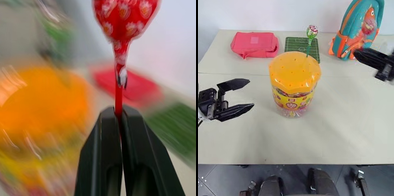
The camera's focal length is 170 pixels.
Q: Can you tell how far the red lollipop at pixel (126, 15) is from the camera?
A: 2.9 inches.
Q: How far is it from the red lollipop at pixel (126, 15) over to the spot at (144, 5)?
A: 0.4 inches.
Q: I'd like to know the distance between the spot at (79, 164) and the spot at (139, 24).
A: 2.6 inches.
